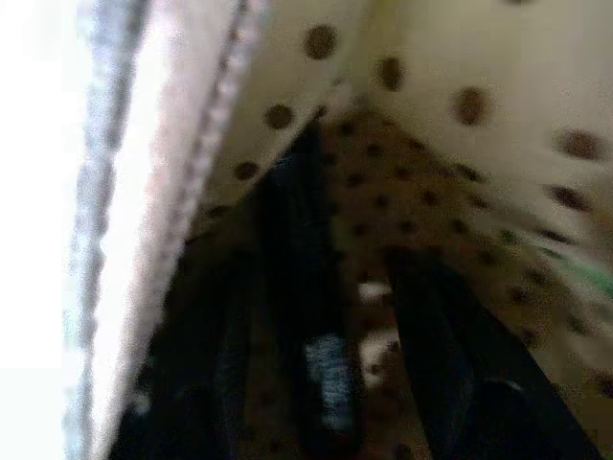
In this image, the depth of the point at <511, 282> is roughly 9.1 cm.
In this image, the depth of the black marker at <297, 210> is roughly 9.1 cm.
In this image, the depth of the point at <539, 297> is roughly 8.8 cm.
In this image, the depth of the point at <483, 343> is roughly 6.6 cm.
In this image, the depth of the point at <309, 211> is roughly 9.2 cm.
